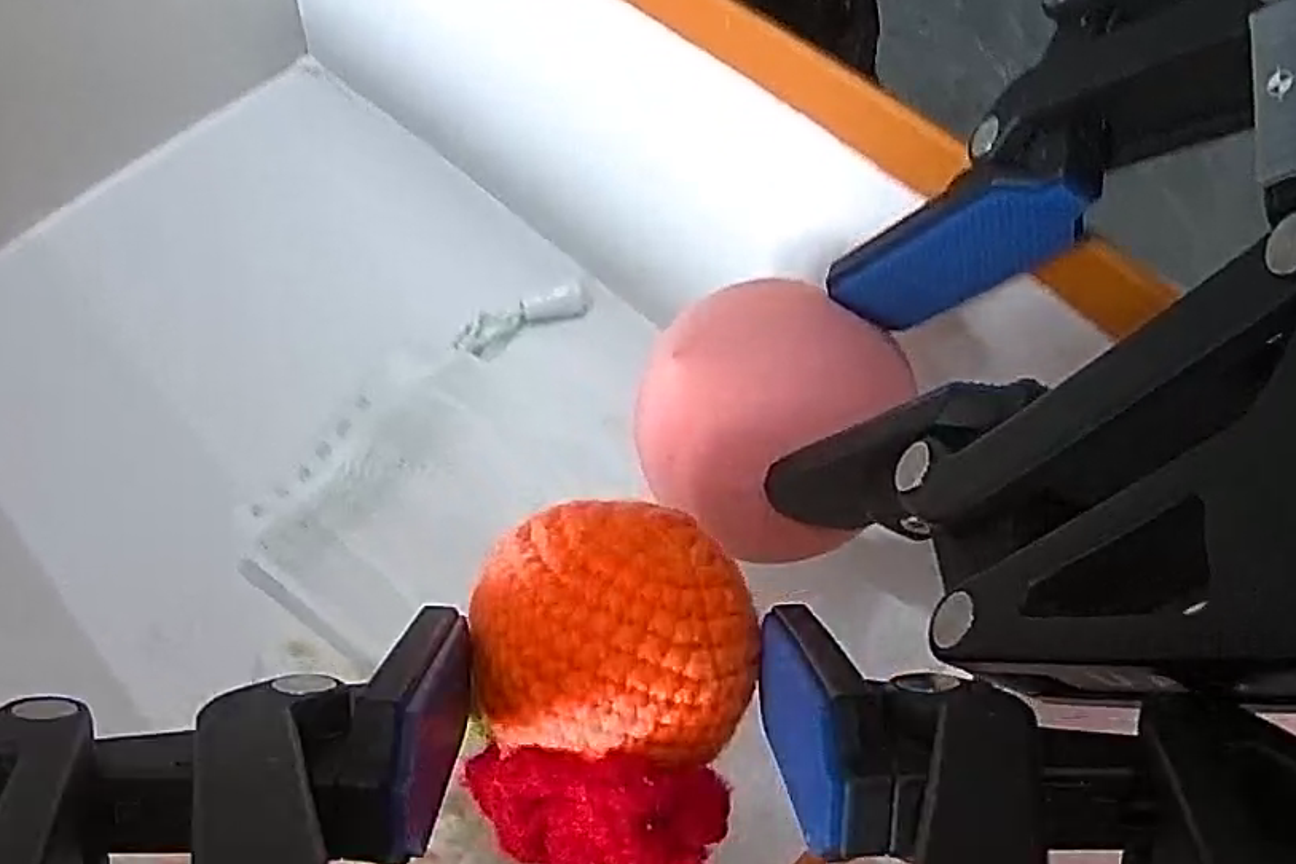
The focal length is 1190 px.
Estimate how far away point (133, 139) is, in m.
0.323
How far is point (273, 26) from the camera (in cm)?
34.1
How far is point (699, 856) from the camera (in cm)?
12.3
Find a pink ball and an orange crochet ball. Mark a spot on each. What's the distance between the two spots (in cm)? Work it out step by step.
Pink ball: pixel (759, 372), depth ≈ 20.3 cm
Orange crochet ball: pixel (608, 616), depth ≈ 12.8 cm
Gap across the image ≈ 3.5 cm
Depth gap = 20.3 − 12.8 = 7.5 cm
Total distance = √(gap across the image² + depth gap²) = √(3.5² + 7.5²) = 8.3 cm
